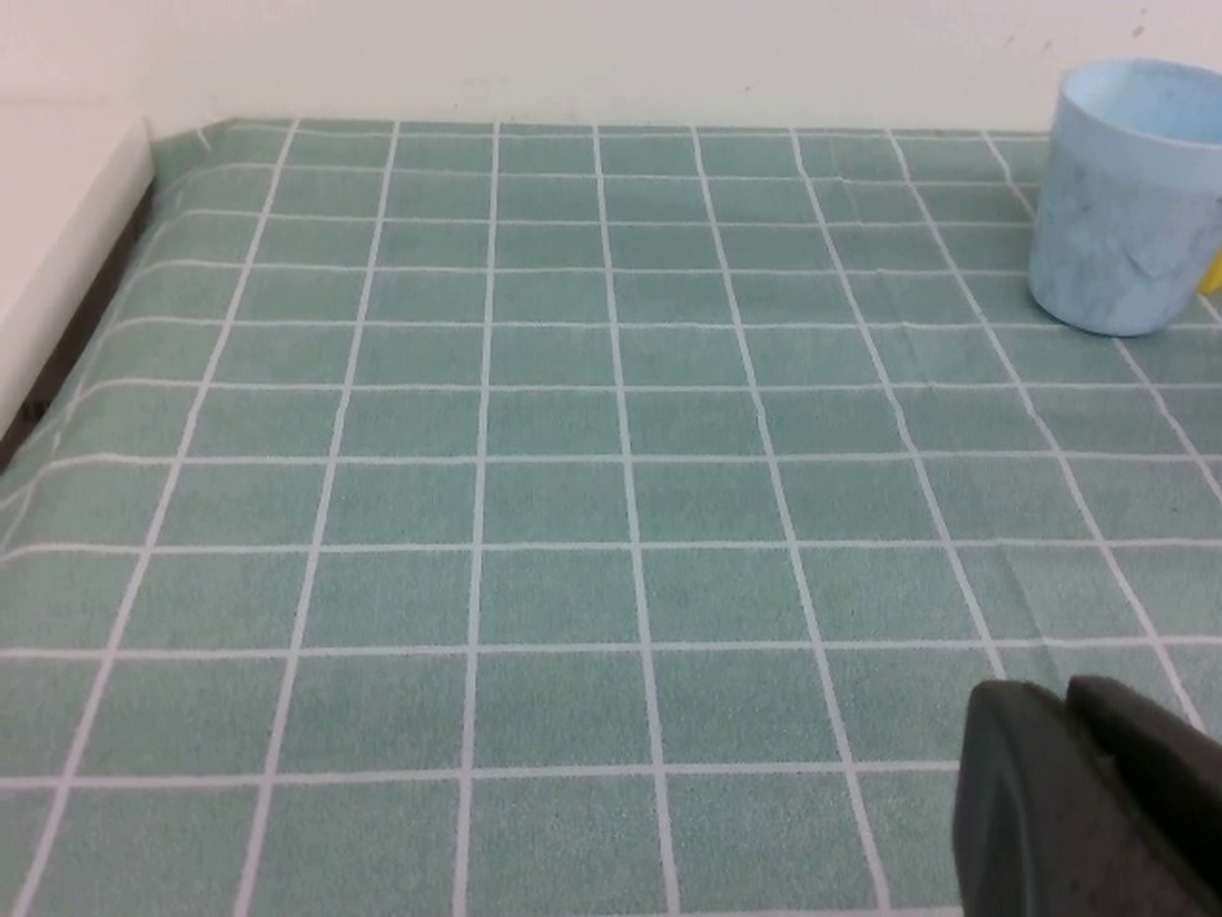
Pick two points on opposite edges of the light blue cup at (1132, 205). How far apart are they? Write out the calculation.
Actual span ≈ 10.5 cm
Endpoints: (1112, 333), (1156, 62)
Span in the image = √((1156 - 1112)² + (333 - 62)²) = 275 px
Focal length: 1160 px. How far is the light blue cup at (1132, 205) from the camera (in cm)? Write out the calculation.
Depth = focal length × actual span / span in the image = 1160 × 10.5 / 275 = 44.3 cm
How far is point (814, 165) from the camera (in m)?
0.563
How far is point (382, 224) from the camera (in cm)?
50.2
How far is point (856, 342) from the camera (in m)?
0.448
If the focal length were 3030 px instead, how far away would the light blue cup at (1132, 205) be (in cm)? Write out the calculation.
Depth = focal length × actual span / span in the image = 3030 × 10.5 / 275 = 115.7 cm
